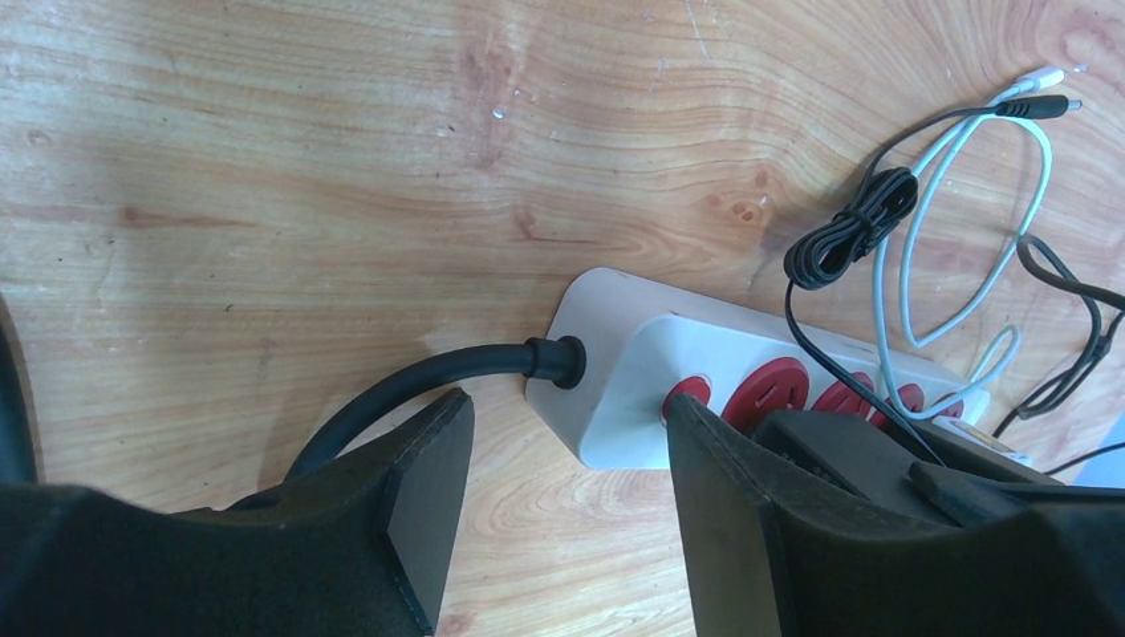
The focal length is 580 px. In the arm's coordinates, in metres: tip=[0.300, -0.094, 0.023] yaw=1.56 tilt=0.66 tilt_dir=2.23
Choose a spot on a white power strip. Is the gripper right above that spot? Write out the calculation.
White power strip: at (669, 339)
Spot straight below the gripper: (569, 395)
Offset right in the image ≈ 0.020 m
Offset up in the image ≈ 0.018 m
Image right, in the arm's axes = (cos(yaw), sin(yaw)) = (cos(1.56), sin(1.56)) = (0.011, 1.000)
Image up, in the arm's axes = (-sin(yaw), cos(yaw)) = (-1.000, 0.011)
Move = offset right × image right + offset up × image up = 0.020 × (0.011, 1.000) + 0.018 × (-1.000, 0.011) = (-0.018, 0.020) m
Goal = tip + move = (0.300, -0.094) + (-0.018, 0.020) = (0.282, -0.074) m
Distance to move = √((-0.018)² + 0.020²) = 0.027 m
Lined up (within 0.02 m)? 0.027 ≥ 0.02, so no
